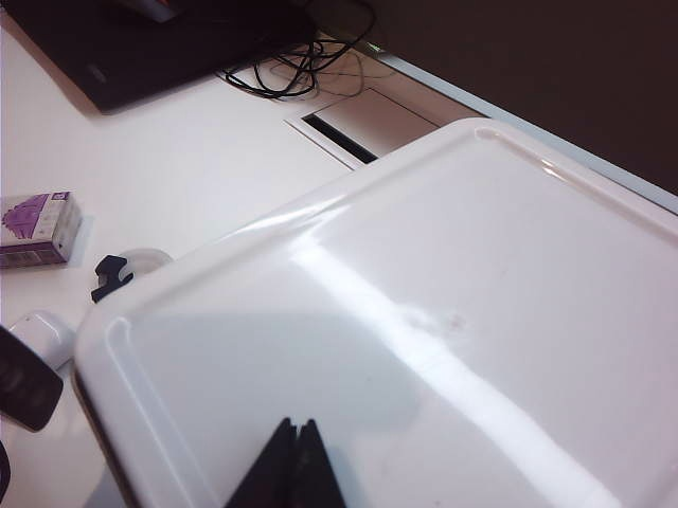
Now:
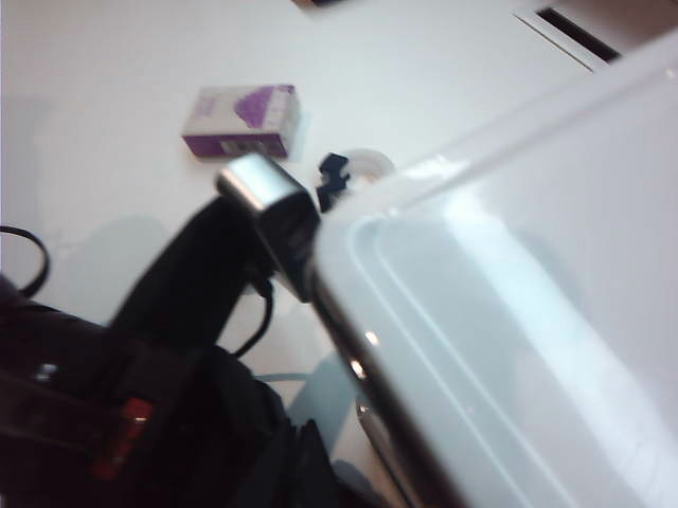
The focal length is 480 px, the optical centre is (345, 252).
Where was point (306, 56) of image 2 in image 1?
[91, 161]
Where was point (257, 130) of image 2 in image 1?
[28, 240]
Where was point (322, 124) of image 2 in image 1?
[105, 226]
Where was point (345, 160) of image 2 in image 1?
[124, 260]
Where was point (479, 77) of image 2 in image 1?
[255, 175]
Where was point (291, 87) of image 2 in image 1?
[67, 193]
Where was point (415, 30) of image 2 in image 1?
[199, 135]
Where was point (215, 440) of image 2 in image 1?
out of view
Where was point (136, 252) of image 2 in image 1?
out of view
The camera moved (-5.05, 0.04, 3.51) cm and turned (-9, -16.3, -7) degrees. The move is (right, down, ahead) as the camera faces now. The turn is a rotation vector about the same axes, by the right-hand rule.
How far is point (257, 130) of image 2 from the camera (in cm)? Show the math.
Match in image 1: (28, 240)
Lens distortion: small
Corrected for the turn = (28, 240) rotated by (9, 16.3, 7) degrees = (200, 143)
Parallax in x = 200 − 257 = -57 px
Pixels from centre = 200 − 345 = -145 px
Depth = (focal length × move right − pixels from centre × move ahead) ÷ parallax = (480 × (-5.05) − (-145) × 3.51) ÷ (-57) = (-2424 − (-508.95)) ÷ (-57) = -1915.05 ÷ (-57) = 33.6 cm
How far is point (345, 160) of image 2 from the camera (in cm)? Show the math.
Match in image 1: (124, 260)
Lens distortion: small
Corrected for the turn = (124, 260) rotated by (9, 16.3, 7) degrees = (277, 169)
Parallax in x = 277 − 345 = -68 px
Pixels from centre = 277 − 345 = -68 px
Depth = (focal length × move right − pixels from centre × move ahead) ÷ parallax = (480 × (-5.05) − (-68) × 3.51) ÷ (-68) = (-2424 − (-238.68)) ÷ (-68) = -2185.32 ÷ (-68) = 32.1 cm
